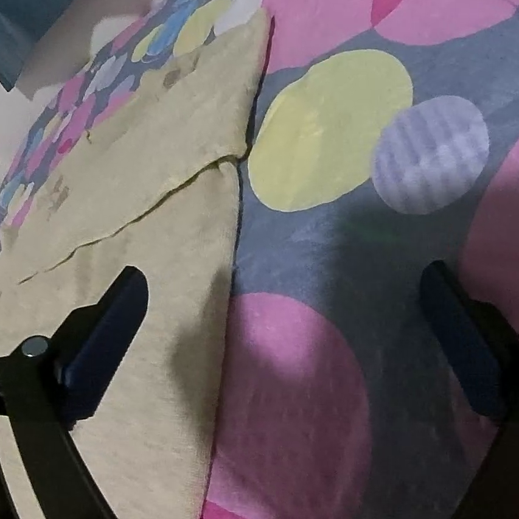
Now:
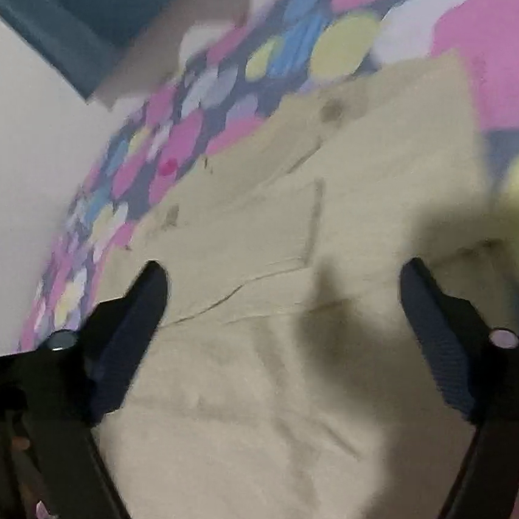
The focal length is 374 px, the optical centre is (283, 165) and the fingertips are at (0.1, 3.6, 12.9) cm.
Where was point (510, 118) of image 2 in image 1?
[287, 60]
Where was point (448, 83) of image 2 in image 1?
[248, 39]
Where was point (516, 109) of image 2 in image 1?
[294, 52]
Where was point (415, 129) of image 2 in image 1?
[213, 80]
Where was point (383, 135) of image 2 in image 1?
[193, 89]
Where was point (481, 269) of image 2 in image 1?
[218, 183]
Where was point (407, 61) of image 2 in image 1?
[234, 28]
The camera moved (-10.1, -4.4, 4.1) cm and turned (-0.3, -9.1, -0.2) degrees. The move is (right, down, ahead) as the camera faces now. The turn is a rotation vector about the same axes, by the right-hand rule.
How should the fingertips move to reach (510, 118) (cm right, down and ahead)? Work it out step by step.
In image 1: (287, 60)
Lens distortion: too large to triangulate
Estimated depth ~ 20.1 cm
Right of the camera ~ 14.2 cm
Down from the camera ~ -3.0 cm
Offset = (right, down, depth) - fingertips = (14.2, -3.0, 20.1) - (0.1, 3.6, 12.9) = (14.1, -6.6, 7.2) cm
Is that point where the fingertips would close? no
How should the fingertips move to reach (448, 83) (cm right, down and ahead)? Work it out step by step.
In image 1: (248, 39)
Lens distortion: too large to triangulate
Estimated depth ~ 24.7 cm
Right of the camera ~ 11.9 cm
Down from the camera ~ -5.9 cm
Offset = (right, down, depth) - fingertips = (11.9, -5.9, 24.7) - (0.1, 3.6, 12.9) = (11.8, -9.5, 11.8) cm
Is that point where the fingertips would close? no
